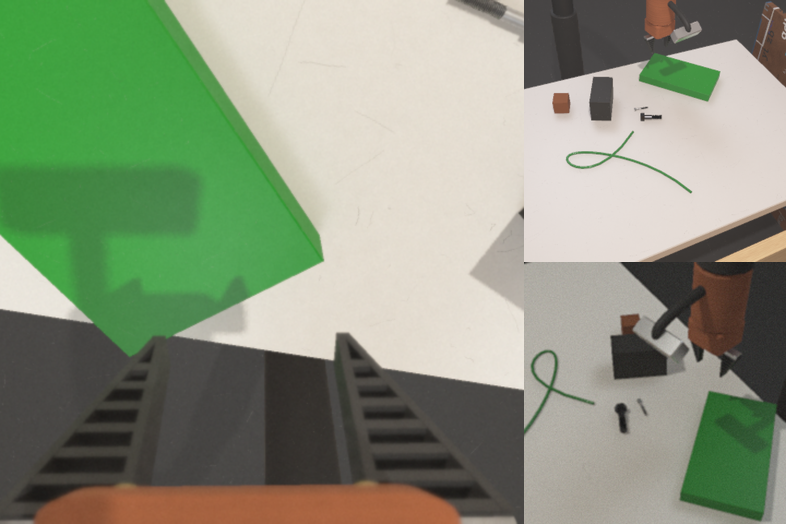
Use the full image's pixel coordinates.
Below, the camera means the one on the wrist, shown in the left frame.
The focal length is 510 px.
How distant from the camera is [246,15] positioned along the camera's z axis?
19.6 cm

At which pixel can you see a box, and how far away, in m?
(101,157), 0.202 m

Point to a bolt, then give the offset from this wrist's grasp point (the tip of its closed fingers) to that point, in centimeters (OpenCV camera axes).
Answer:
(513, 18), offset (9.5, -11.1, 6.5)

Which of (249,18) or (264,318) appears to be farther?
(264,318)

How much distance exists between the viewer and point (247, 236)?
0.734 feet

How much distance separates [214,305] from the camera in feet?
0.81

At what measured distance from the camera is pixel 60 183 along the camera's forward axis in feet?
0.69

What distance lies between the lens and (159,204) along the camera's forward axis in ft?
0.70

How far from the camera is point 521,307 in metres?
0.28

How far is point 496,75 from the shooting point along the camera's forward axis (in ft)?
0.69

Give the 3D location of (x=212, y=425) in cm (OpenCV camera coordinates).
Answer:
(-12.6, 41.2, 129.6)

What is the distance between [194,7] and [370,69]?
73 millimetres

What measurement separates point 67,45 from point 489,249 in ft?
0.68

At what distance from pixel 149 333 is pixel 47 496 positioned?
0.541 feet

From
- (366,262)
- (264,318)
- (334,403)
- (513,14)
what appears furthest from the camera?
(334,403)

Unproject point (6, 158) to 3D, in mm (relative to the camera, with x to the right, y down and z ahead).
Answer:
(-102, -41, 203)

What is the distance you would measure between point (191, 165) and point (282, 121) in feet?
0.15

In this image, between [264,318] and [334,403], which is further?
[334,403]

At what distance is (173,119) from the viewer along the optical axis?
194 millimetres
